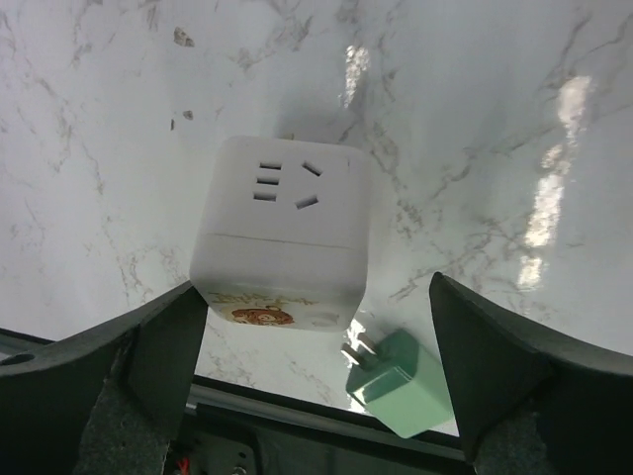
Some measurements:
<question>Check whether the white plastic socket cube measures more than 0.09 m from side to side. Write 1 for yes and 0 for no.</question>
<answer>0</answer>
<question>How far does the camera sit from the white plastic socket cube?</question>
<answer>0.119 m</answer>
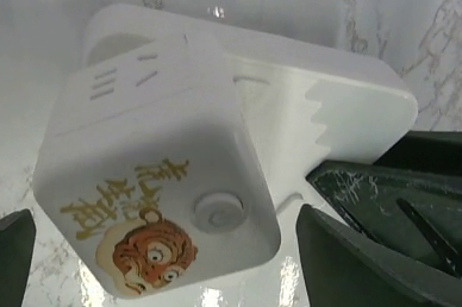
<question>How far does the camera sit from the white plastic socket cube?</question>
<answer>0.106 m</answer>
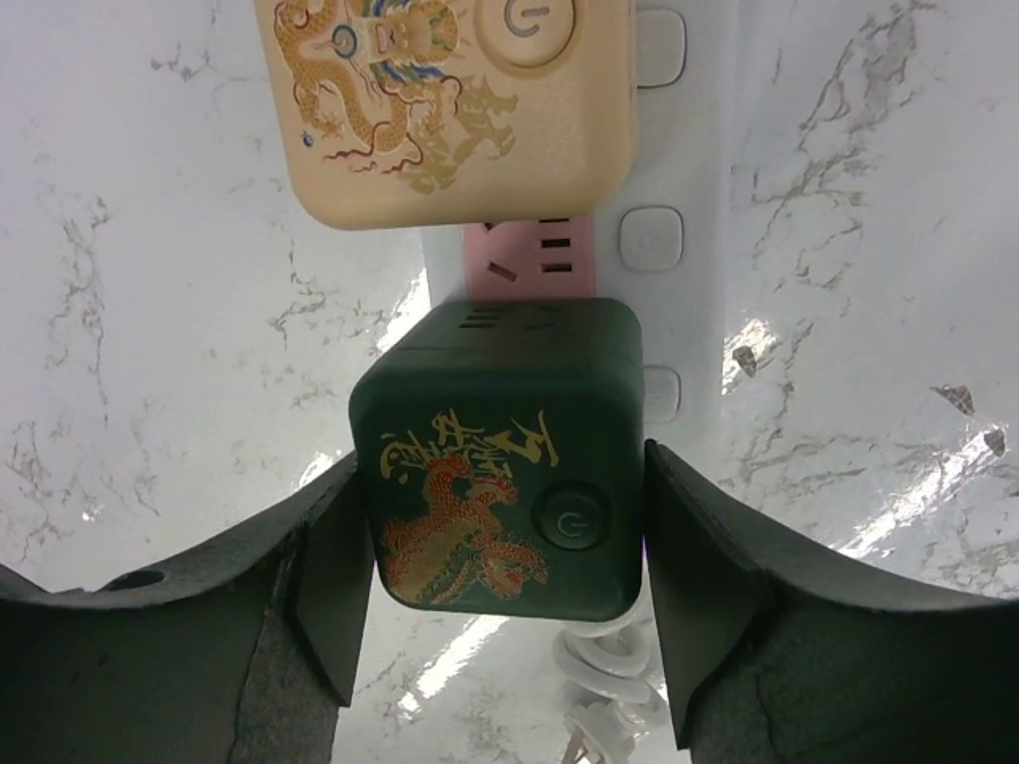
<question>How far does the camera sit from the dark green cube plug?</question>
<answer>0.115 m</answer>
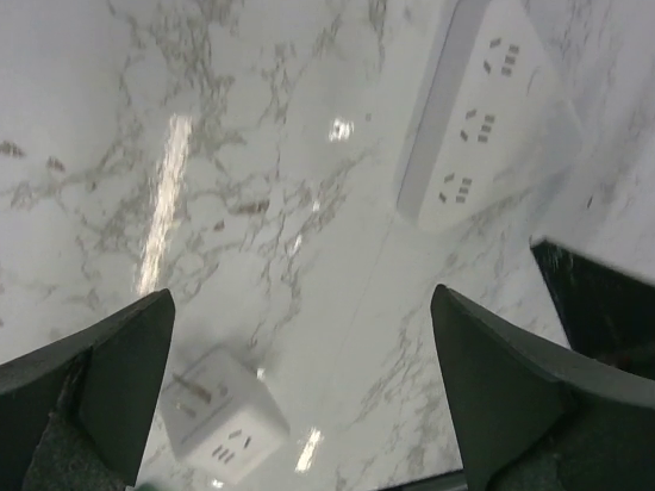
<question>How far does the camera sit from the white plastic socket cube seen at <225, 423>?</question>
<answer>0.271 m</answer>
